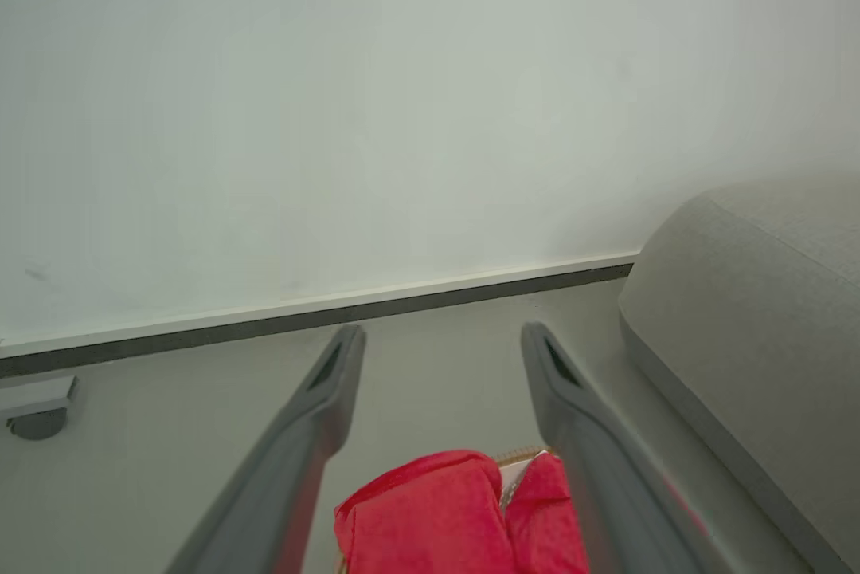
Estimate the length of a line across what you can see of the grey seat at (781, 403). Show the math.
Real size ≈ 43.8 cm
Endpoints: (781, 181), (781, 530)
Apparent size = 530 − 181 = 349 px
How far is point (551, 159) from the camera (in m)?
0.66
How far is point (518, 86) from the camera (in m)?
0.57
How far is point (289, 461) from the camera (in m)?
0.07
